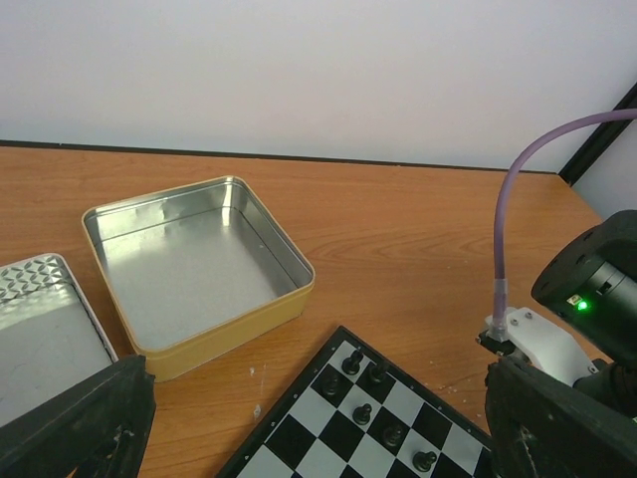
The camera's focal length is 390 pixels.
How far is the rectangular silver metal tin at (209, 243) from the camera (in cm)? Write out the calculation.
Actual size ≈ 18.6 cm
Endpoints: (110, 287), (272, 217)
Size in the image = √((272 - 110)² + (287 - 217)²) = 176 px
Distance = focal length · actual size / size in the image = 390 · 18.6 / 176 = 41.2 cm
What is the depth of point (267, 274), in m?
0.455
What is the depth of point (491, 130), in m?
0.721
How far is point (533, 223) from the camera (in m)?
0.662
